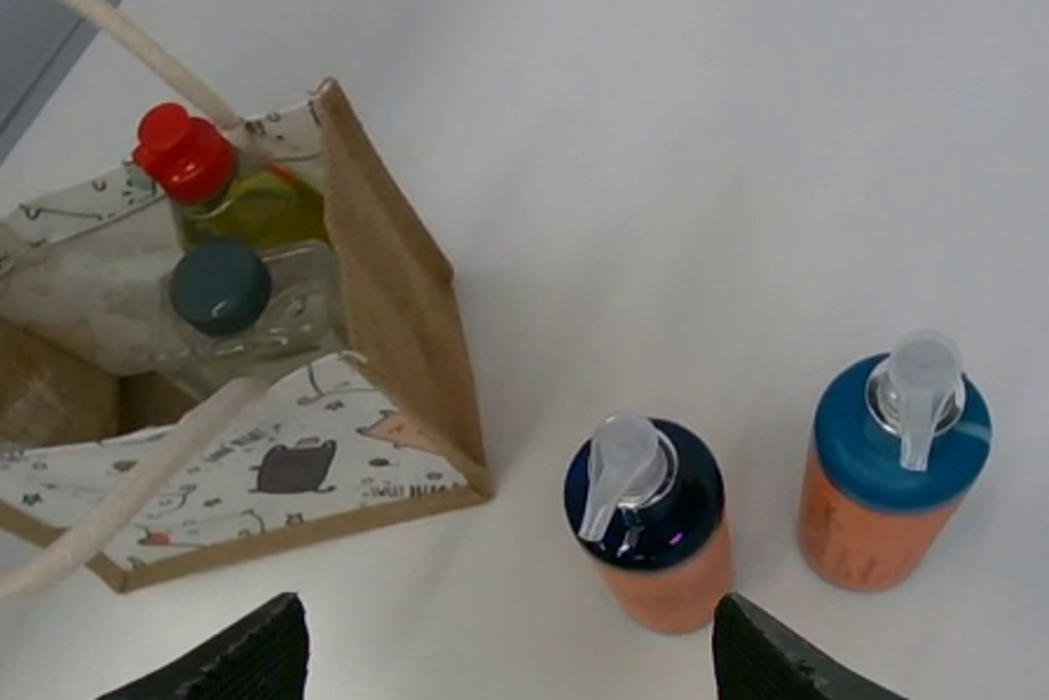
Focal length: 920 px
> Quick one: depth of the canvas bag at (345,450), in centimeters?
42.4
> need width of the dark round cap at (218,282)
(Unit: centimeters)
3.5
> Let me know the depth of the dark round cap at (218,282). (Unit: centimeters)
32.7
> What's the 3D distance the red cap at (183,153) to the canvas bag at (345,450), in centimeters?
14.8
